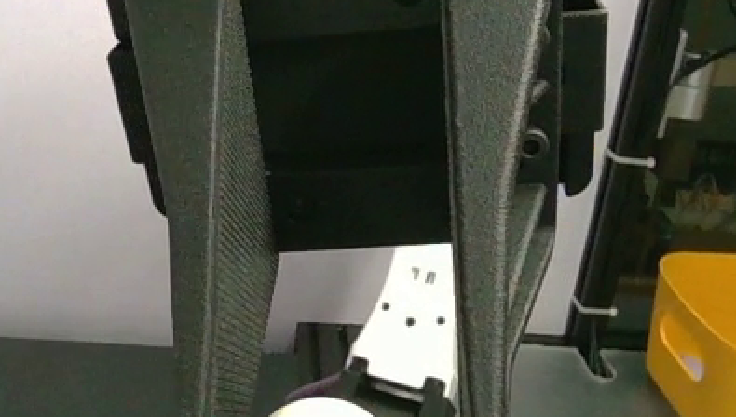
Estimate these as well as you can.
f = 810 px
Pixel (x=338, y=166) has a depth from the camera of 17.3cm.
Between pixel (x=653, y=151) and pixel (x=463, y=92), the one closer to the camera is pixel (x=463, y=92).
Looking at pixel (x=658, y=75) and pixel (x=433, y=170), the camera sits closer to pixel (x=433, y=170).
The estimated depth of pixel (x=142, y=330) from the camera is 82.3cm.
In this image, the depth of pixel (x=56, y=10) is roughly 69.3cm.
